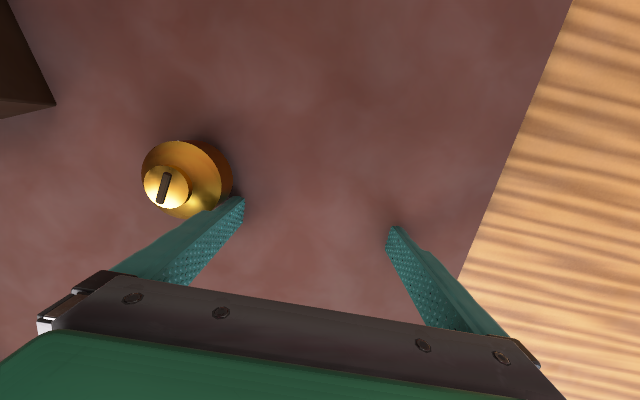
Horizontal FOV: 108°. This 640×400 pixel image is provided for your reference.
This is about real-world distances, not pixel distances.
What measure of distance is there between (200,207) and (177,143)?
0.045m

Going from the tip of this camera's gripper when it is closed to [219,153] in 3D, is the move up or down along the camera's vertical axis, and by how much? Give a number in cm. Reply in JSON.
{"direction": "up", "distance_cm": 5.6}

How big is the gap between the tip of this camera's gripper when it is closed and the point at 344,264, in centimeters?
4.6

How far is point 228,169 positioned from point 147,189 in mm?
53

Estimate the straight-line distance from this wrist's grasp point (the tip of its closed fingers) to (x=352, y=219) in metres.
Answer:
0.031

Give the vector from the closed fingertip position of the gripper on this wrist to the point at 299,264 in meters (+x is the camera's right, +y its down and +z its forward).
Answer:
(-0.016, 0.038, 0.007)

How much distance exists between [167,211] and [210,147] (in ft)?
0.179

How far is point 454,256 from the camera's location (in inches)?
8.32

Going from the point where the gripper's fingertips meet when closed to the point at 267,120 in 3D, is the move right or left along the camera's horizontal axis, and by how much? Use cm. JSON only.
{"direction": "left", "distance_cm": 3.8}

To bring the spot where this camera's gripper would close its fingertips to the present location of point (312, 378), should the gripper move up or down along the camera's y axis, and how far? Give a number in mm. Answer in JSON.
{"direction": "down", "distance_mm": 19}

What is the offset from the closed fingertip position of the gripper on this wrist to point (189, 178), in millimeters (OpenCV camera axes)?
(-82, -34, -55)

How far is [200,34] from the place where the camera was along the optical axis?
0.164 metres

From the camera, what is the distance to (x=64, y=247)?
0.211 metres

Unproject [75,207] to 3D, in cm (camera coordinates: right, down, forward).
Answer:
(-20.9, 0.6, 20.1)

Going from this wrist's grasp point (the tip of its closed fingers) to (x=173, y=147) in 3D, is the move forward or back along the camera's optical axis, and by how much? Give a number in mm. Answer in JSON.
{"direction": "back", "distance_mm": 53}

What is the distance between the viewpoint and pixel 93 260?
21.5 cm

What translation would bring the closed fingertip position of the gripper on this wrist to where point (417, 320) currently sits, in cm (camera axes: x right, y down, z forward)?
(9.9, 9.8, 2.4)

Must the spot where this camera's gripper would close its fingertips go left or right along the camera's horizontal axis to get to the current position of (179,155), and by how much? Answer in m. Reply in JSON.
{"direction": "left", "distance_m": 0.089}

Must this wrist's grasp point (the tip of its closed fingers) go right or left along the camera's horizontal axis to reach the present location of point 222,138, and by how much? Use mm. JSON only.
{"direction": "left", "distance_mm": 74}

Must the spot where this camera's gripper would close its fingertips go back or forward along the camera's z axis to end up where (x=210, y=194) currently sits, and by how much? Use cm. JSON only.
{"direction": "back", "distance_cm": 4.5}
